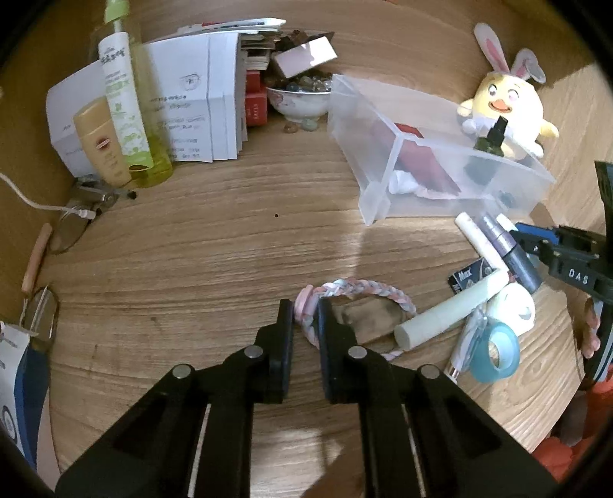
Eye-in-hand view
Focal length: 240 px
When point x=466, y=127 and point x=441, y=382 are compared by distance to the camera, the closer is point x=441, y=382.
Going straight from point x=179, y=205 to point x=396, y=377 covers 19.7 cm.
Measured from the camera, point x=179, y=205 is 18.0 cm away.
Of point x=253, y=103 and point x=177, y=190, the one nearer the lens is point x=177, y=190.
Of point x=396, y=377 and point x=365, y=337, the one in front from the camera's view is point x=396, y=377.
